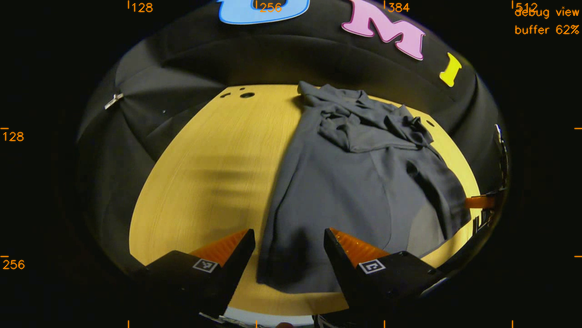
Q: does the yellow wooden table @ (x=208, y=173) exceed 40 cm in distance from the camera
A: Nope
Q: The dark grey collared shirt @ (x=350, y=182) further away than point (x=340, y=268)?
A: Yep
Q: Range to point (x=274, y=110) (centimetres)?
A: 36 cm
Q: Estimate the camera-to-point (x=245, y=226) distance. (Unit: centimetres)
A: 17 cm
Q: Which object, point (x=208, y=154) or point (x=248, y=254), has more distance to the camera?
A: Point (x=208, y=154)
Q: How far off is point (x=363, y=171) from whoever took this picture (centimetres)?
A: 24 cm
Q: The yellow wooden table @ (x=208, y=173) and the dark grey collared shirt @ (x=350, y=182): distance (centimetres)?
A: 24 cm
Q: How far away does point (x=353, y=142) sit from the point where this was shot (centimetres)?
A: 27 cm
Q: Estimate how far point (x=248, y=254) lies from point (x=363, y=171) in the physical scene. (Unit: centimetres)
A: 23 cm
